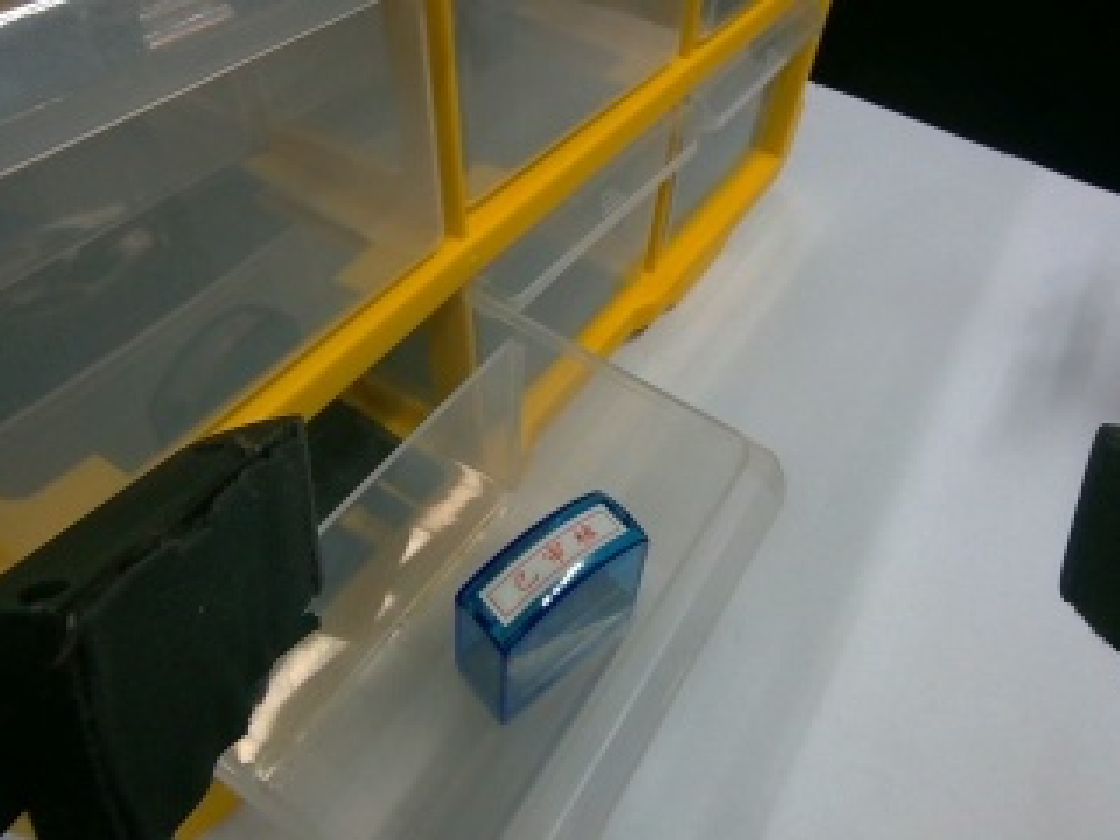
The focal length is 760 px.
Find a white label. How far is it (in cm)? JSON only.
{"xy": [554, 558], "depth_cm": 17.8}
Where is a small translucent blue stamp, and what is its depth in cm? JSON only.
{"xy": [544, 603], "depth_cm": 17.2}
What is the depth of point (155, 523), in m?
0.063
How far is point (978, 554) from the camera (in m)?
0.289
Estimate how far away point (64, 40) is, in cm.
8.3
